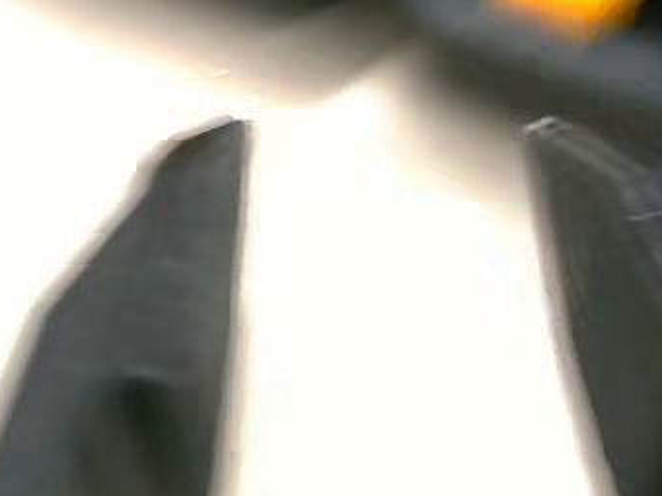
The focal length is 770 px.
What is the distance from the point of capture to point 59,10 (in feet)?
0.496

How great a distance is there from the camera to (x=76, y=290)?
0.067m

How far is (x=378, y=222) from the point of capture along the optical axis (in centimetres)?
13.0

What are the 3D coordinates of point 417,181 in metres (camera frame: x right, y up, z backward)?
(0.015, 0.012, -0.133)

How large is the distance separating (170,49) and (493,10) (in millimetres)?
62

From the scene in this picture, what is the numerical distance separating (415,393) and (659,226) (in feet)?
0.199

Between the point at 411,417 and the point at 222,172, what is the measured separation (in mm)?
53

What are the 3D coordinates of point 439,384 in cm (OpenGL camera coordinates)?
(1.7, -2.1, -12.2)

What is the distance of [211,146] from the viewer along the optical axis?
9.3 centimetres

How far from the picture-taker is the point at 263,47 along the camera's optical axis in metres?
0.146

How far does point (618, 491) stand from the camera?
0.077m

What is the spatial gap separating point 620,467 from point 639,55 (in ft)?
0.246

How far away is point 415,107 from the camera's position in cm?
13.9

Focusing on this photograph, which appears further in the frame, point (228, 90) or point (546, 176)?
point (228, 90)

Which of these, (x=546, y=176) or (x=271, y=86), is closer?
(x=546, y=176)

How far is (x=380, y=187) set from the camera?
0.132 m

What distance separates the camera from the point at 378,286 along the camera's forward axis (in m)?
0.127

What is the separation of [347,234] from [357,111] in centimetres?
2.4

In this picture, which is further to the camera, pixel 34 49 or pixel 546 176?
pixel 34 49

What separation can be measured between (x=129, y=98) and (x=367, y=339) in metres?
0.063

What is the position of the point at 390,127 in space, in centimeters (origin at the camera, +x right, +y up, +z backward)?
(1.1, 2.2, -13.7)
